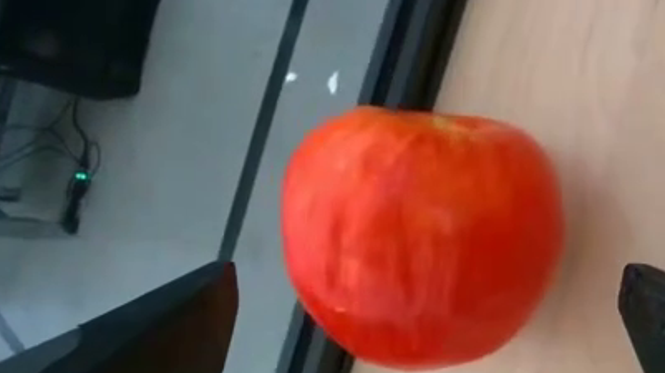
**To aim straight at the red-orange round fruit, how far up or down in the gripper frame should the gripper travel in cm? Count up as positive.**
0.7

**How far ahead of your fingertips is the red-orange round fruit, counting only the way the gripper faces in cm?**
0.8

